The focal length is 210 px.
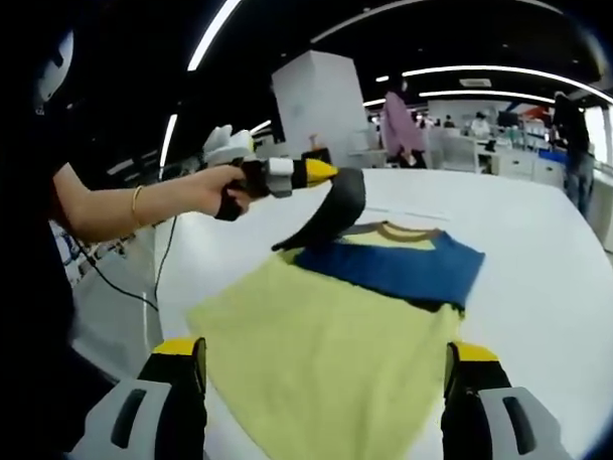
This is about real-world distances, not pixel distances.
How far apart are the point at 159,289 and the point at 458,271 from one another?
2.079ft

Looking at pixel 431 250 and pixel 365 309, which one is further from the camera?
pixel 431 250

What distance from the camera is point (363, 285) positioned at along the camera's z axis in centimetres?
28.6

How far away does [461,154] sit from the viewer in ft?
5.48

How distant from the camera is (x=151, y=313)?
32.3cm

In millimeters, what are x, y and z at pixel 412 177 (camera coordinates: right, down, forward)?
(448, -232, 819)

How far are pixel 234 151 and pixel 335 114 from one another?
3.10 m

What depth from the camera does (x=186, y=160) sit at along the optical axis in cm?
485.2

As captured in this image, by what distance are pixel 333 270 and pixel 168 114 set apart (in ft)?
15.95

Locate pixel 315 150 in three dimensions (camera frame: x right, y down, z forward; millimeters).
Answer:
(117, -1130, 2884)

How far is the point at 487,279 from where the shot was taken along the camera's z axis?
218mm

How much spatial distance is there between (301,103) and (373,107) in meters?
2.86

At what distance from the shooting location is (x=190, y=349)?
0.08 metres

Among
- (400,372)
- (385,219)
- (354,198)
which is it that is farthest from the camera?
(385,219)

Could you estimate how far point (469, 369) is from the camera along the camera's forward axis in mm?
54

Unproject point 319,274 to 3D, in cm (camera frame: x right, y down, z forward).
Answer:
(2.1, 7.2, 34.0)

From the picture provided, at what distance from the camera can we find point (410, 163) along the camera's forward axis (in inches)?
66.95

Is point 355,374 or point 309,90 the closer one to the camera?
point 355,374

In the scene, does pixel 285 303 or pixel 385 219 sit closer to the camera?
pixel 285 303

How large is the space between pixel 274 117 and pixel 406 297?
396.8 centimetres

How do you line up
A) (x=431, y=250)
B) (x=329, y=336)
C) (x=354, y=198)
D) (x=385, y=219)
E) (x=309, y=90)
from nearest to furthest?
(x=329, y=336) < (x=354, y=198) < (x=431, y=250) < (x=385, y=219) < (x=309, y=90)

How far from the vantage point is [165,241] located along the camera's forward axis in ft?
2.84

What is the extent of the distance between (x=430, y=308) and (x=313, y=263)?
209 millimetres
